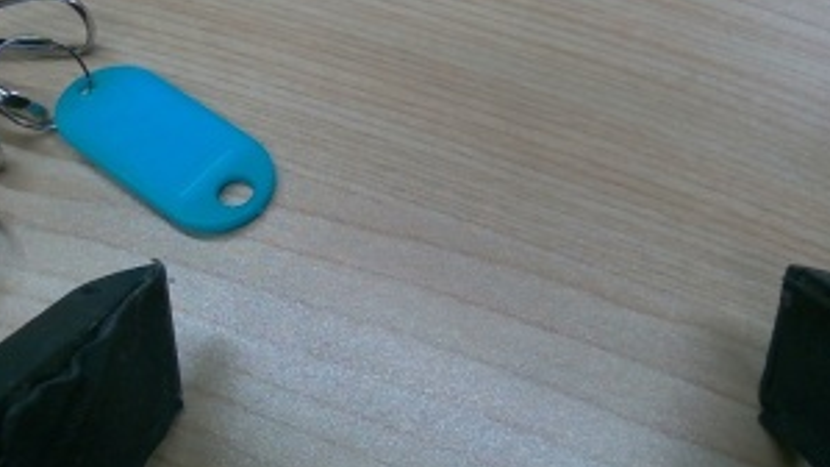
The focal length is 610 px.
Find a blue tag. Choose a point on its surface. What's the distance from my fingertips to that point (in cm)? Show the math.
Where the fingertips would meet: at (463, 282), depth ≈ 11.2 cm
Blue tag: at (154, 137), depth ≈ 11.5 cm
Forward = object depth − fingertip depth = 11.5 − 11.2 = 0.3 cm
Right of the fingertips ≈ -5.9 cm
Down from the fingertips ≈ -2.7 cm
Total distance = √(forward² + right² + down²) = √(0.3² + (-5.9)² + (-2.7)²) = 6.5 cm
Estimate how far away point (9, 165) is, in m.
0.116
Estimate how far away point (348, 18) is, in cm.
13.3
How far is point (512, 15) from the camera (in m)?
0.134
